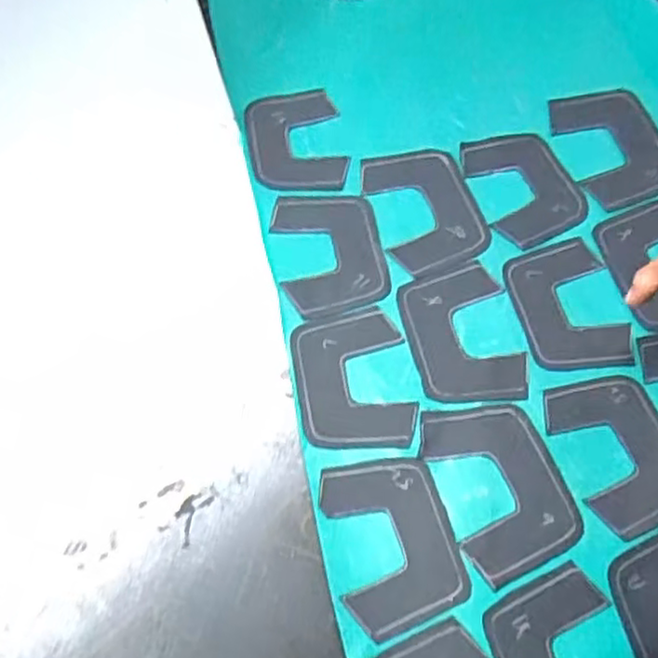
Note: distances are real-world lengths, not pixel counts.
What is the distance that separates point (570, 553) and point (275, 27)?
1.641ft

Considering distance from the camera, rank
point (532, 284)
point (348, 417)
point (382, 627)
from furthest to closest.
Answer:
point (532, 284), point (348, 417), point (382, 627)

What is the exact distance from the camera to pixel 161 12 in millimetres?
509

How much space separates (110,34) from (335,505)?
38.4 cm

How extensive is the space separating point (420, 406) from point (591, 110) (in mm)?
292

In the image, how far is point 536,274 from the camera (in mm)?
519

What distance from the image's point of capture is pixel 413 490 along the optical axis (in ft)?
1.479

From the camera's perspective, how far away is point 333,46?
639 mm

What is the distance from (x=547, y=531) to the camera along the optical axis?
43.7 cm

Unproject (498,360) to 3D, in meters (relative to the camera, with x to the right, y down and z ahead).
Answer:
(0.118, 0.022, 0.490)

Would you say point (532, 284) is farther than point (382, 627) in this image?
Yes

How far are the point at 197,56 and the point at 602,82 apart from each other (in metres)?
0.325

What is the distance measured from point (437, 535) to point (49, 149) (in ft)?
1.465

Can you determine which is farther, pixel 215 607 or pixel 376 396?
pixel 376 396

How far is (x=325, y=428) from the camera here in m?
0.463

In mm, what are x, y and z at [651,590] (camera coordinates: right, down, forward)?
(199, 161, 432)

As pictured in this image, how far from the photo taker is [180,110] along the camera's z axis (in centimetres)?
57.9

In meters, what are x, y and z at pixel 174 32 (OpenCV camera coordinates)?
(-0.114, -0.219, 0.522)

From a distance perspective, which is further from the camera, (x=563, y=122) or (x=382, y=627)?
(x=563, y=122)

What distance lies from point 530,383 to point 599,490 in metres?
0.082

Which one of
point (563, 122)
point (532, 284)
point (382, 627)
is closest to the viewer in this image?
point (382, 627)

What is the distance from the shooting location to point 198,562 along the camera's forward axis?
17.16 inches

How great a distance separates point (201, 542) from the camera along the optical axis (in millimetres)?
441
